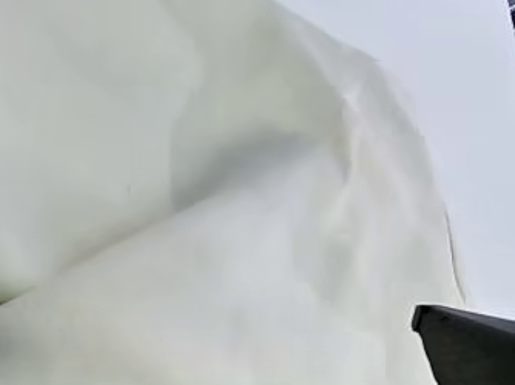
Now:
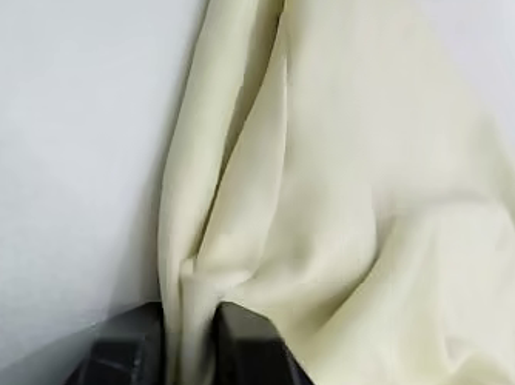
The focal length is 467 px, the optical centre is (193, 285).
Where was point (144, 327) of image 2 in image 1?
on the gripper
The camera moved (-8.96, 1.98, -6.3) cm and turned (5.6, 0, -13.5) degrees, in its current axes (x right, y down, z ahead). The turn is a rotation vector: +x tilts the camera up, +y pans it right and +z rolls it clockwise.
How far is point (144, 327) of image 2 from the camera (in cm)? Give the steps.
Match in image 1: it moves with the camera, so can't triangulate
Depth ≈ 8.3 cm
